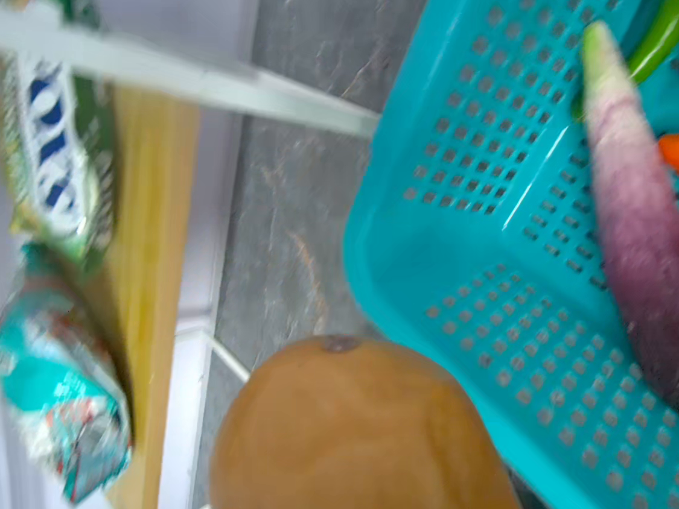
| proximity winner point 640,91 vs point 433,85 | point 433,85 |
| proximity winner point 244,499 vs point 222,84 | point 244,499 |
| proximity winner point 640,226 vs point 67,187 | point 640,226 |
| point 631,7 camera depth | 18.6 cm |
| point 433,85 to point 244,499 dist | 15.1 cm |
